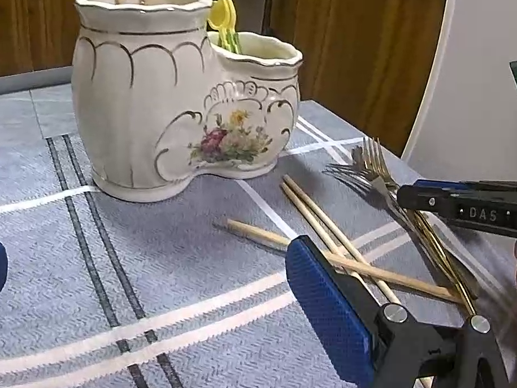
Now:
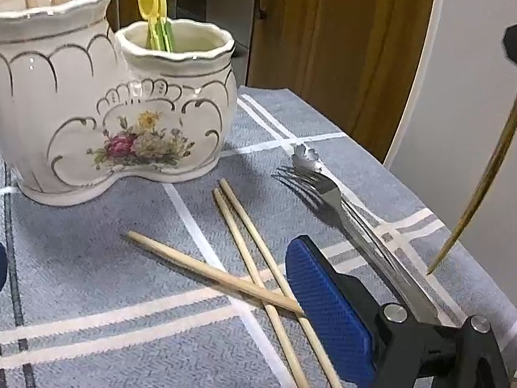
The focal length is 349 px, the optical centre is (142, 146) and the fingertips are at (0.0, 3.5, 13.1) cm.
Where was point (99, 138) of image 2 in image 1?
[199, 133]
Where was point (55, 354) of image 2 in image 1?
[187, 340]
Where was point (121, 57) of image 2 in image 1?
[216, 60]
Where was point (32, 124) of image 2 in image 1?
[147, 116]
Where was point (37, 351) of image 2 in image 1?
[167, 340]
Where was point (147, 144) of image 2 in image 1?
[234, 141]
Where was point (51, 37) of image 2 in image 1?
[171, 33]
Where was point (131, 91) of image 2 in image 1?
[227, 91]
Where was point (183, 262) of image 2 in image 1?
[282, 243]
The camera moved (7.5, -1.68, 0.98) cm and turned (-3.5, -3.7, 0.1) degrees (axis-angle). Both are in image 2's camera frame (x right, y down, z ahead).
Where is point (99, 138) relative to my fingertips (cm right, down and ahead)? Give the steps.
Same point in image 1: (199, 133)
Lens distortion: small
Without the rotation = (199, 133) rotated by (3.5, 3.7, -0.1) degrees = (223, 111)
Parallax in x = 223 - 99 = 124 px
Pixels from centre = 223 - 142 = 81 px
Depth = (focal length · move right - pixels from centre · move ahead) / parallax = (349 · 7.5 - 81 · 0.98) / 124 = (2617.5 - 79.38) / 124 = 2538.12 / 124 = 20.5 cm
Right of the camera = (x - centre x) · depth / focal length = (99 - 142) · 20.5 / 349 = -2.5 cm
Down from the camera = (y - centre y) · depth / focal length = (138 - 146) · 20.5 / 349 = -0.5 cm
Offset = (right, down, depth) - fingertips = (-2.5, -0.5, 20.5) - (0.0, 3.5, 13.1) = (-2.5, -4.0, 7.4) cm
Between the fingers? no
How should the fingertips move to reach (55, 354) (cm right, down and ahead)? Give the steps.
Same point in image 1: (187, 340)
Lens distortion: too large to triangulate
Depth ≈ 14.5 cm
Right of the camera ≈ -4.3 cm
Down from the camera ≈ 10.2 cm
Offset = (right, down, depth) - fingertips = (-4.3, 10.2, 14.5) - (0.0, 3.5, 13.1) = (-4.3, 6.7, 1.4) cm
Between the fingers? no
